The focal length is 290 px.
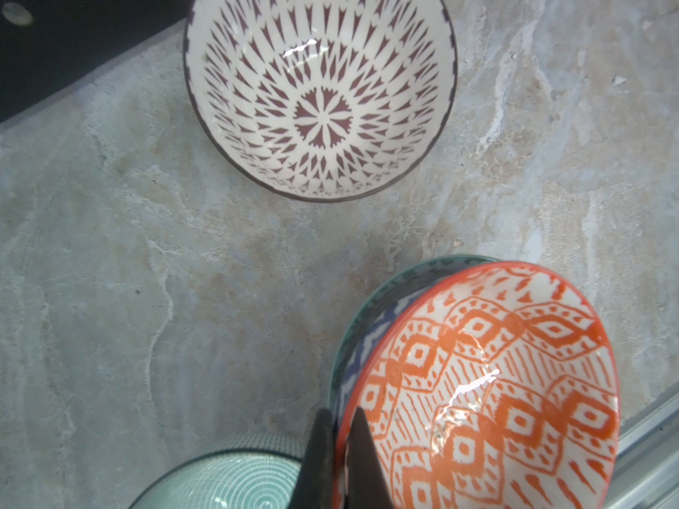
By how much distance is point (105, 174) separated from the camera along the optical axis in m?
0.168

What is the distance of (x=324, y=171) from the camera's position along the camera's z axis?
0.159m

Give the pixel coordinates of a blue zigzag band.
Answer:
[377, 308]

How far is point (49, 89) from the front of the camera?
5.66 inches

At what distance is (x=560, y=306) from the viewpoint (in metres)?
0.117

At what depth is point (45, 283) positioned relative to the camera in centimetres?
16.3

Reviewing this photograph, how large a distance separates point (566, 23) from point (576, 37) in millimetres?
11

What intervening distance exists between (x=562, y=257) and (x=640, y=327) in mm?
70

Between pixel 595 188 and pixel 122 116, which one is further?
pixel 595 188

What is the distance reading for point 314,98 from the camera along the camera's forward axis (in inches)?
6.55

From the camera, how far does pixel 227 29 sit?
133 millimetres

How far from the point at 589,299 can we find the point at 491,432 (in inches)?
4.66

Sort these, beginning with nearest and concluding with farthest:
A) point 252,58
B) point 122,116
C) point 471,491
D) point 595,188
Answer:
point 471,491, point 252,58, point 122,116, point 595,188

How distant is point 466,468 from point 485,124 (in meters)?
0.185

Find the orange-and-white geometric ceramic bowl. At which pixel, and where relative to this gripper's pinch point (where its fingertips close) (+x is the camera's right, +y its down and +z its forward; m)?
(488, 387), offset (0.075, 0.009, 0.047)

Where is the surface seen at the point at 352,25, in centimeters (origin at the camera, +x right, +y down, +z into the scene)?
(0.7, -11.4, 15.4)

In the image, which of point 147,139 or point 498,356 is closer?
point 498,356

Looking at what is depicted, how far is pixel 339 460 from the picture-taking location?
0.247ft

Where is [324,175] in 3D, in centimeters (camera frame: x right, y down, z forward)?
(-0.8, -4.0, 15.7)
